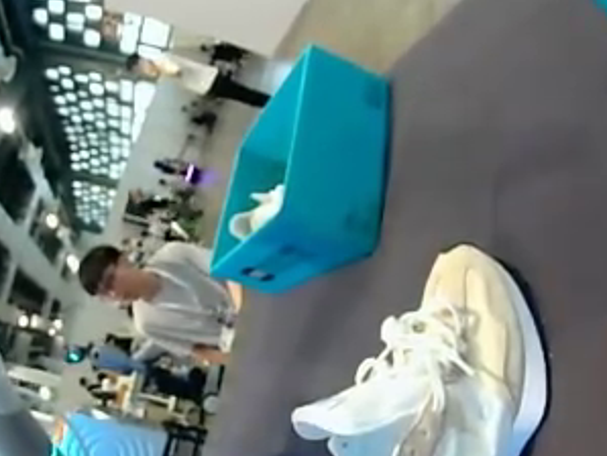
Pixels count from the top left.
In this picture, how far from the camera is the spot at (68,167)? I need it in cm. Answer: 711
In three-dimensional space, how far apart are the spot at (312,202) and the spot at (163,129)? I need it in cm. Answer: 701
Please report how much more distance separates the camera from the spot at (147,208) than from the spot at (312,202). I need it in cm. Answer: 607
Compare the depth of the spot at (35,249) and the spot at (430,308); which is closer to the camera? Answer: spot at (430,308)
